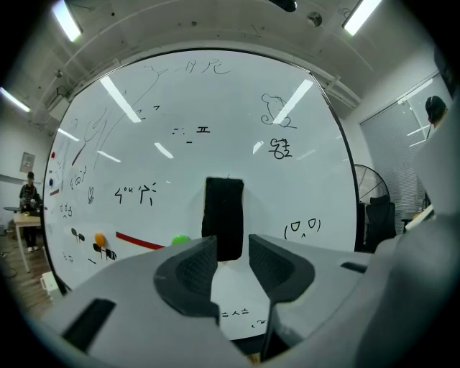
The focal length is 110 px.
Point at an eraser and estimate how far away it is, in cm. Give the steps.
Location: (224, 216)
Endpoints: (203, 219), (243, 219)
Span in the image = 243 − 203 = 40 px
Real span ≈ 5.1 cm
Depth = focal length × real span / span in the image = 110 × 5.1 / 40 = 14.0 cm
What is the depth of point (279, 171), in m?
0.187
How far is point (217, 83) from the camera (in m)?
0.204
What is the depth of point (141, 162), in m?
0.158
